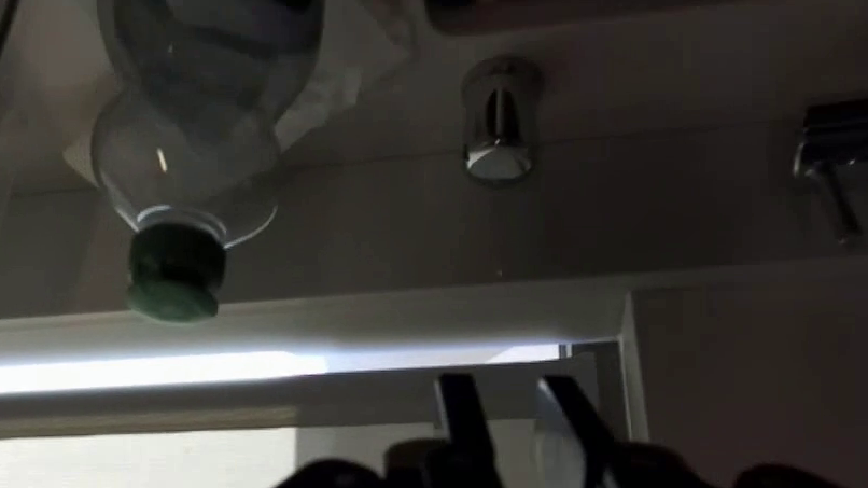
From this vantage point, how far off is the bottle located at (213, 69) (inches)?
That's 10.1 in.
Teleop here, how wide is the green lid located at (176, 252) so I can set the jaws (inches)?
Roughly 1.1 in.
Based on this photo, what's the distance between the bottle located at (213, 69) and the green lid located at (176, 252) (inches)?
About 2.6 in.
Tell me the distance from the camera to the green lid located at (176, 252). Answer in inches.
Estimated at 9.3 in.
